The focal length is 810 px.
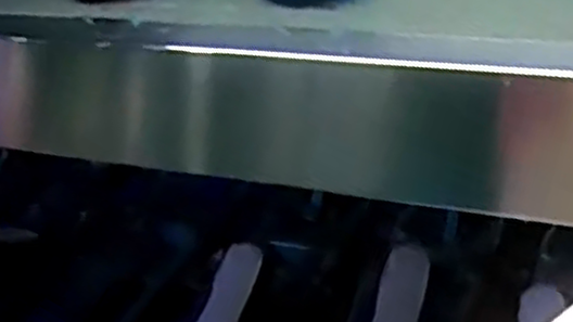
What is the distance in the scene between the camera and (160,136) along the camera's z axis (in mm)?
659

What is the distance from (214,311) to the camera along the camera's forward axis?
3.052ft

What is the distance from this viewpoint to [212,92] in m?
0.703

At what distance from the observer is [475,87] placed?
3.166 feet

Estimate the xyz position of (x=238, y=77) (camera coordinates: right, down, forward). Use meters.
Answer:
(-0.043, -0.074, 0.717)

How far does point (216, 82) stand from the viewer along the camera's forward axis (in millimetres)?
703

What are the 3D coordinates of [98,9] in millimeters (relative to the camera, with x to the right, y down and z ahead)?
(-151, -122, 653)

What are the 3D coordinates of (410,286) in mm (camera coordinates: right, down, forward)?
(137, 138, 892)

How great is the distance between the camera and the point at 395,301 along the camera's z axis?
2.911ft

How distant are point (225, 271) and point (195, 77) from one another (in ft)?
1.131

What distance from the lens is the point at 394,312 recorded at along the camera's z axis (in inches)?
34.86

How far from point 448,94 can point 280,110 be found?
25.4 cm

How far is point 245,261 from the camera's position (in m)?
0.952

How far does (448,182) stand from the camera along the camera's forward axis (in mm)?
1004
